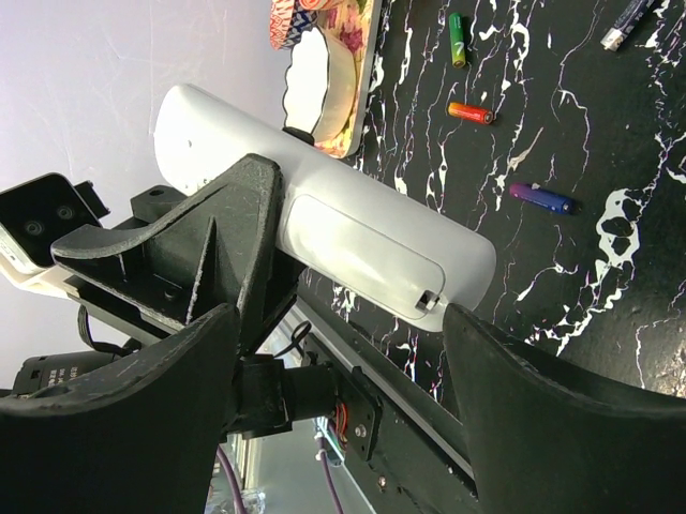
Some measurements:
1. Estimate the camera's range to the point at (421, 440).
roughly 386 millimetres
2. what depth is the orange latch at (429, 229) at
not in the image
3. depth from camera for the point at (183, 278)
roughly 182 millimetres
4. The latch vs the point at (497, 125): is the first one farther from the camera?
no
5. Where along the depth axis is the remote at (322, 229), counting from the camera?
roughly 149 millimetres
